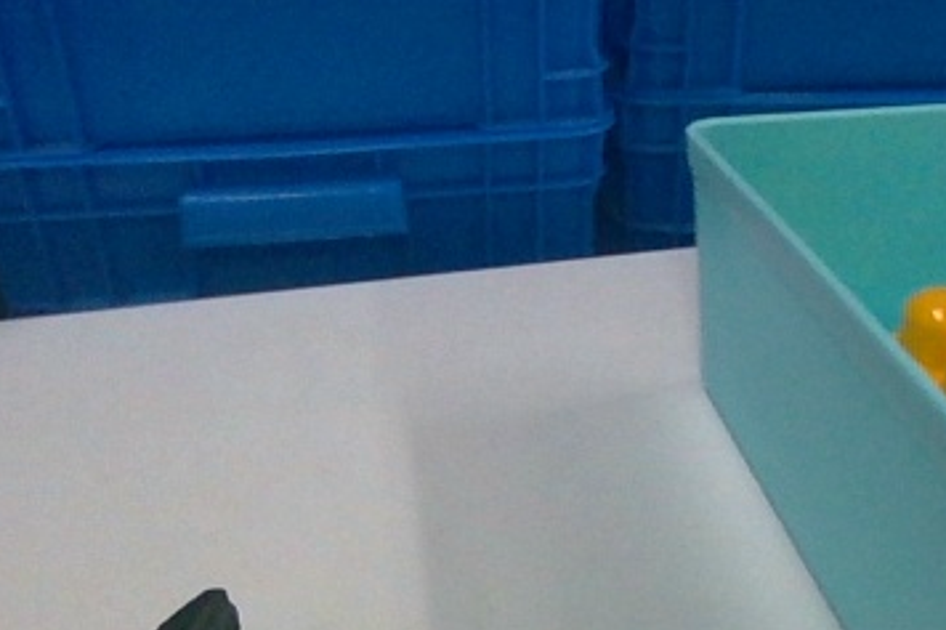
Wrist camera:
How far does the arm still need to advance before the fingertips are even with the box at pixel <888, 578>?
about 12.6 cm
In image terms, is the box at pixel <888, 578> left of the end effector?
no
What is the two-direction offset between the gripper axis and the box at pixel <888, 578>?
6.3 cm right; 11.0 cm down
